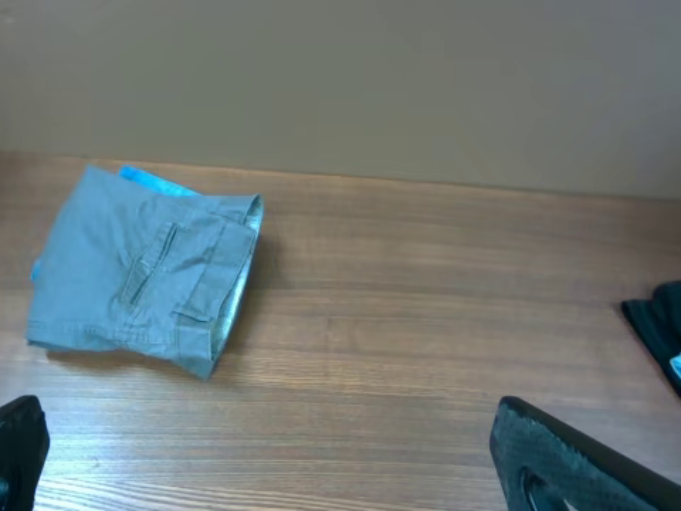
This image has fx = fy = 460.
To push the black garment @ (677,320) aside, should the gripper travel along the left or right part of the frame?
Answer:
Right.
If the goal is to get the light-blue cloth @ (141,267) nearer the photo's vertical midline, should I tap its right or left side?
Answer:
Left.
